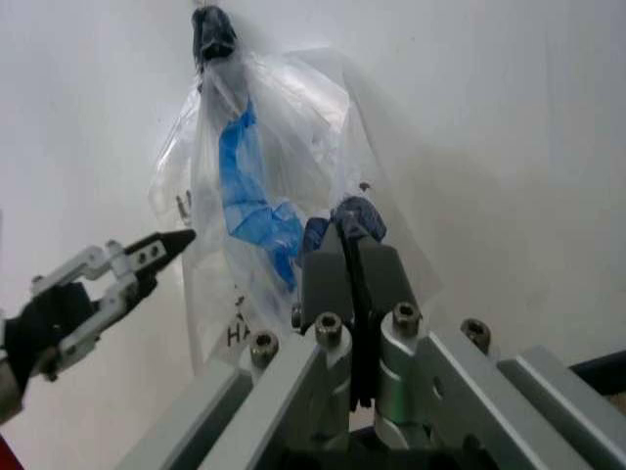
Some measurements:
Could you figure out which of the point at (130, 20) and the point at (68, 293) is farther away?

The point at (130, 20).

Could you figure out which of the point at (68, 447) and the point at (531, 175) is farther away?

The point at (68, 447).

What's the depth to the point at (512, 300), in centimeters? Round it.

48 centimeters.

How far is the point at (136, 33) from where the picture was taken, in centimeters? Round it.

45 centimeters.

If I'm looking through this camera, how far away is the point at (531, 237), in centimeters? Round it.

45 centimeters.

